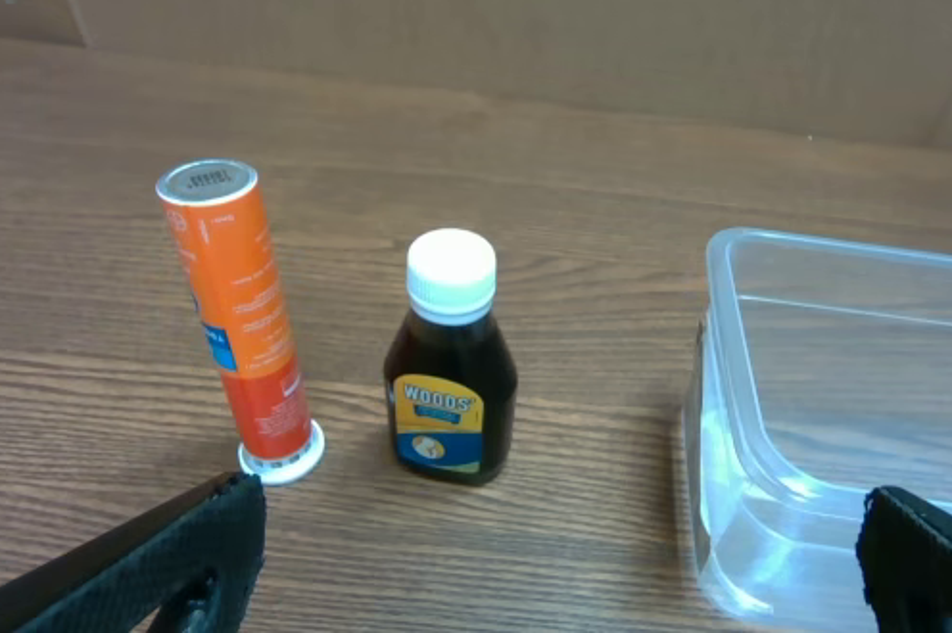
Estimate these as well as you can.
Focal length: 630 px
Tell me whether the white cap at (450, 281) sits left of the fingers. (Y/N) Y.
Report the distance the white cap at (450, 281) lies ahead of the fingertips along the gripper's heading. About 111 millimeters.
